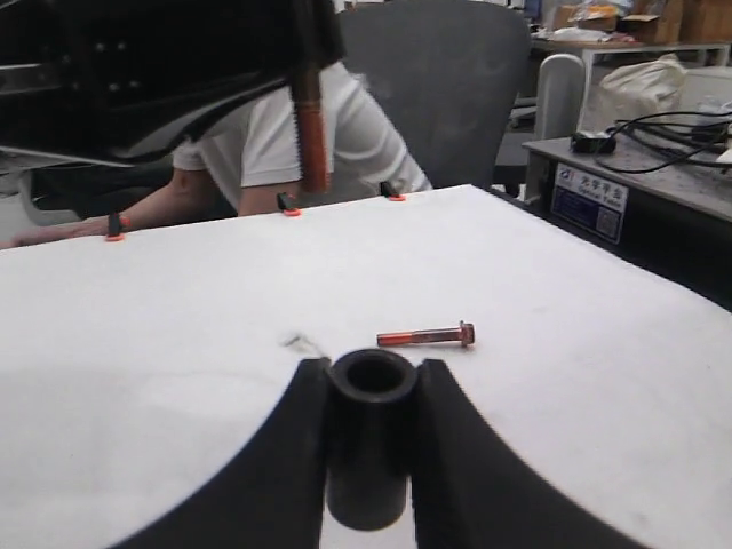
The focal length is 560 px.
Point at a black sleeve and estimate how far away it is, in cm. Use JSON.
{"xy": [368, 429], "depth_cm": 10.2}
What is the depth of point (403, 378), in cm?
10.8
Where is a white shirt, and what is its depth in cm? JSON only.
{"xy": [264, 150], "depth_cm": 72.6}
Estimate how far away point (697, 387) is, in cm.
38.3
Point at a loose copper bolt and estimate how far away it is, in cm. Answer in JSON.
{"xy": [426, 334], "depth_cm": 42.4}
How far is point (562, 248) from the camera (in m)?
0.60
